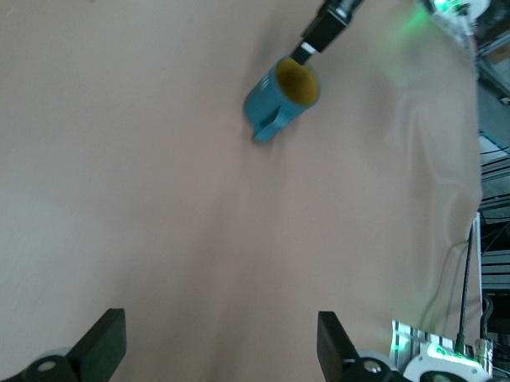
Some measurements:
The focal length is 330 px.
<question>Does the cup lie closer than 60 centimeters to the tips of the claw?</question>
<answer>Yes.</answer>
